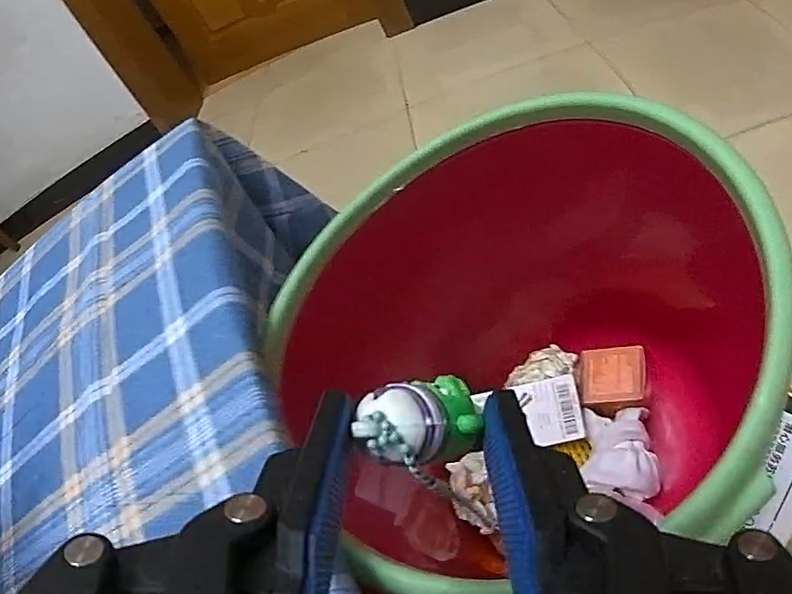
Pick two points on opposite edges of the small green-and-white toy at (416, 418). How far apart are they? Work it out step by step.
Real size ≈ 1.9 cm
Edges: (411, 381), (423, 466)
Apparent size = √((423 − 411)² + (466 − 381)²) = 86 px
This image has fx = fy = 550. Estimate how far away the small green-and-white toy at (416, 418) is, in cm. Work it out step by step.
Distance = focal length × real size / apparent size = 550 × 1.9 / 86 = 12.2 cm
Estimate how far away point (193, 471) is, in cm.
19.2
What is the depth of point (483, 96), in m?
1.28
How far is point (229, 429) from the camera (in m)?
0.20
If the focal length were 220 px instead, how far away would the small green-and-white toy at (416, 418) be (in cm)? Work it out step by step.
Distance = focal length × real size / apparent size = 220 × 1.9 / 86 = 4.9 cm
